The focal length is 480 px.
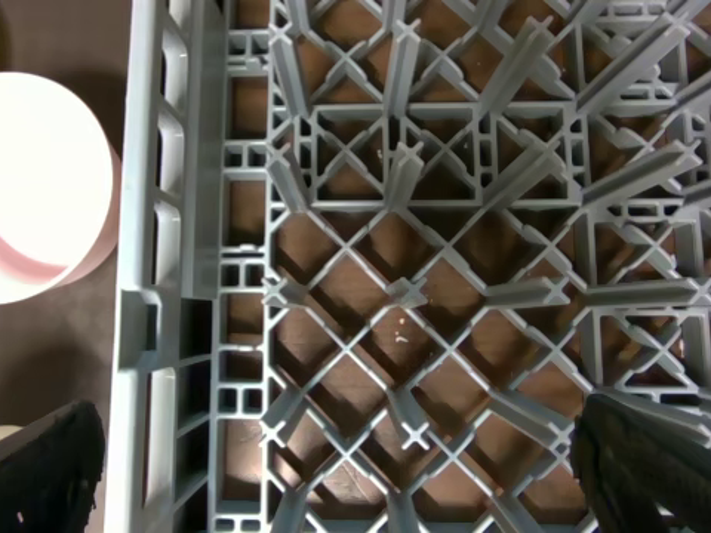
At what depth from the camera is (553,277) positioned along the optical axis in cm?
27.0

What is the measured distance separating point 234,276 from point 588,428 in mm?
213

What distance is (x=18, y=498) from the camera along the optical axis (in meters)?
0.068

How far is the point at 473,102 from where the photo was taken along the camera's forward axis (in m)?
0.274

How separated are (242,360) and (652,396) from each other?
0.221 meters

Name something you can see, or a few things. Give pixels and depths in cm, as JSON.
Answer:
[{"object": "dishwasher rack", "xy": [174, 298], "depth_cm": 21.3}]

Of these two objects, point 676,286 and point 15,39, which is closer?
point 676,286

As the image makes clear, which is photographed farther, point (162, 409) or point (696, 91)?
point (696, 91)

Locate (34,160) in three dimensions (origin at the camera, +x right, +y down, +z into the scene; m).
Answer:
(-0.190, -0.063, 0.273)

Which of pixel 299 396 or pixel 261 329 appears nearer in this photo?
pixel 299 396

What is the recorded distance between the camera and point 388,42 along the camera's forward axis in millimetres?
286

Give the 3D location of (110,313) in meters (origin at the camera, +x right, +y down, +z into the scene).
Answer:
(-0.143, 0.027, 0.273)

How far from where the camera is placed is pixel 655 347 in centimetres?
25.3

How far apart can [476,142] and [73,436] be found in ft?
0.794

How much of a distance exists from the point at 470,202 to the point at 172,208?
0.155m

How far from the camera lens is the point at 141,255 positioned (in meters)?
0.181

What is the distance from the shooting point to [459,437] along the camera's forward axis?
0.258 m

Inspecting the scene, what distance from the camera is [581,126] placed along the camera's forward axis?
275 millimetres
